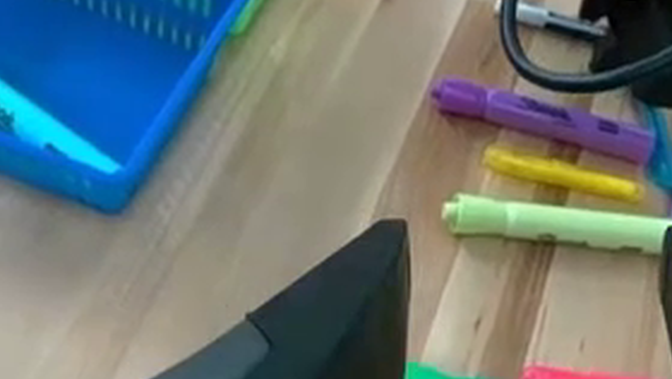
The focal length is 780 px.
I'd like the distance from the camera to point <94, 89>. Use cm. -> About 37.9 cm
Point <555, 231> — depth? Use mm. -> About 363 mm
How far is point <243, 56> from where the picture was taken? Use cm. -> About 40.3 cm
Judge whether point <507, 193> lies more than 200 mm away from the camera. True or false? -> True
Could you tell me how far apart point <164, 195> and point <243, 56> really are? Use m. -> About 0.086 m
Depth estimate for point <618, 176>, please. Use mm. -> About 395 mm
